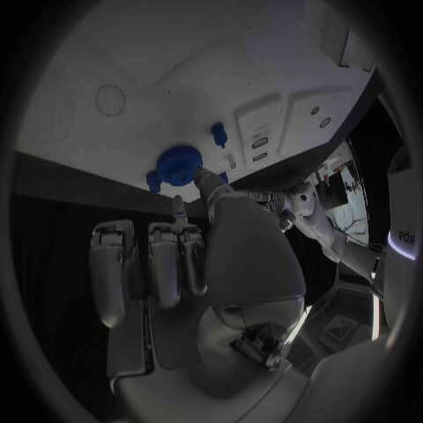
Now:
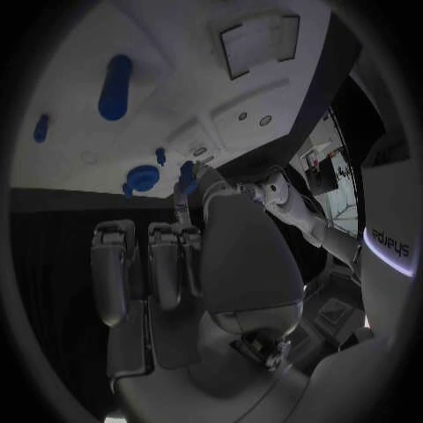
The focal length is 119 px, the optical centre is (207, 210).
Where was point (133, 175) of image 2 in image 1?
[167, 159]
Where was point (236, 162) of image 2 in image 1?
[274, 168]
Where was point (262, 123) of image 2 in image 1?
[322, 125]
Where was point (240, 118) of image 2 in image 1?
[312, 112]
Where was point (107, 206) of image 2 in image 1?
[116, 205]
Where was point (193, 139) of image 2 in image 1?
[264, 122]
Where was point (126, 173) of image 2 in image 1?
[158, 154]
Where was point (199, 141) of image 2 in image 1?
[268, 127]
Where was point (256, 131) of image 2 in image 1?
[314, 132]
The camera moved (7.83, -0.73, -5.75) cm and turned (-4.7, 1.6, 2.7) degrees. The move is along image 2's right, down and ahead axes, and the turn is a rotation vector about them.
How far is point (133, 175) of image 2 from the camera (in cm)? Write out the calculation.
In image 1: (167, 159)
Lens distortion: too large to triangulate
Depth ≈ 17.5 cm
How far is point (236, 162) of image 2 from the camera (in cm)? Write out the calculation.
In image 1: (274, 168)
Lens distortion: too large to triangulate
Depth ≈ 32.5 cm
